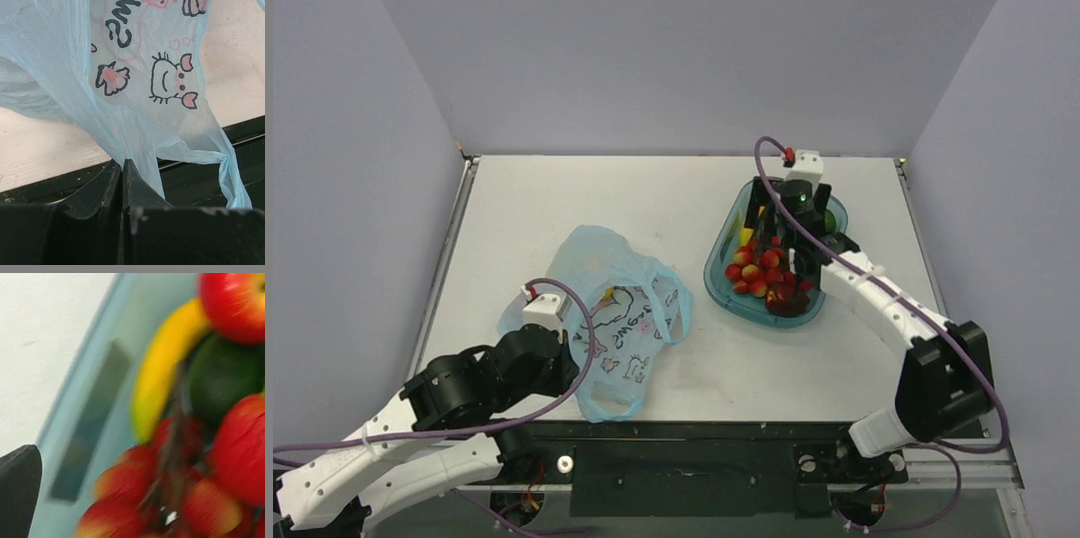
Between the short yellow fruit seen at column 164, row 361 and the spot at pixel column 207, row 536, how far is it? Reply in plain English. -> Straight line: 13.9 centimetres.
Range to the red apple seen at column 254, row 285? Reply in plain English. -> I'd estimate 26.8 centimetres.
distance from the spot at pixel column 224, row 326 to the red apple seen at column 254, row 285? Reply in plain English. -> Straight line: 3.5 centimetres.
Estimate how far from the lens the short yellow fruit seen at column 164, row 361 is. Reply in plain English. -> The camera is 33.6 centimetres from the short yellow fruit seen at column 164, row 361.
How much distance separates the camera from the spot at pixel column 144, row 304? Reply in plain English. -> Approximately 32.7 centimetres.
From the camera, how far is the spot at pixel column 113, row 329? Reply in plain English. -> I'd estimate 30.7 centimetres.
Can you tell how far the spot at pixel column 207, row 536 is from the camera? Reply in plain English. -> Close to 27.7 centimetres.
Camera-to-spot at pixel column 150, row 470 range? Reply in plain English. -> Approximately 28.6 centimetres.
